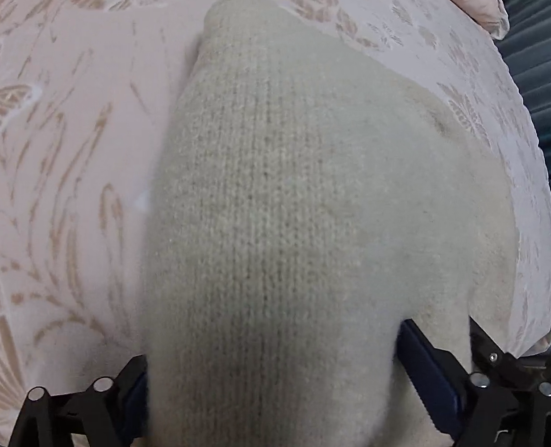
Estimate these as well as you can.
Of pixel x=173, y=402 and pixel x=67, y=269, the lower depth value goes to pixel x=173, y=402.
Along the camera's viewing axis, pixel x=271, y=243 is 8.1 centimeters out.
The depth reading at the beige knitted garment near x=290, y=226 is 8.3 centimeters.
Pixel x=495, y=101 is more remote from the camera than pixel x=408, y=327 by 35.8 centimeters.
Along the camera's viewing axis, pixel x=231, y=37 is 10.5 centimeters out.
